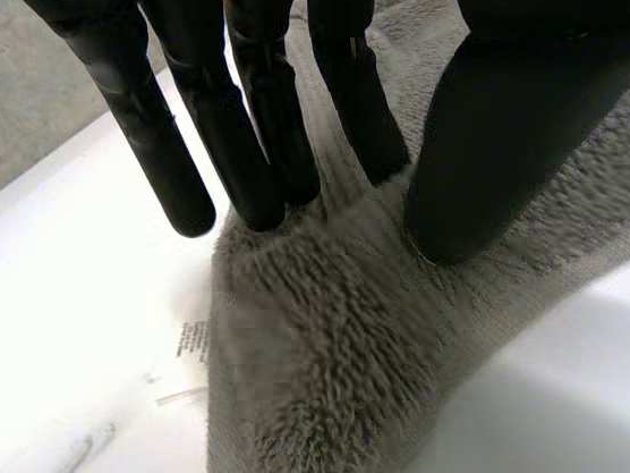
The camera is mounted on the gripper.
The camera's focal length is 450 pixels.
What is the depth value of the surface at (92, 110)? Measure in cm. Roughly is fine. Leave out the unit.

63

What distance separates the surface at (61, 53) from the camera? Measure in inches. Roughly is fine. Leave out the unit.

23

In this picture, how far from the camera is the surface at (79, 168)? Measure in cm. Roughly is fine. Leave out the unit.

48

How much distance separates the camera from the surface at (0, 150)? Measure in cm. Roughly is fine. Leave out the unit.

58

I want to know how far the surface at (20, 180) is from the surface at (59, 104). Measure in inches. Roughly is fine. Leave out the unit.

5

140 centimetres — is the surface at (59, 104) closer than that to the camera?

Yes.

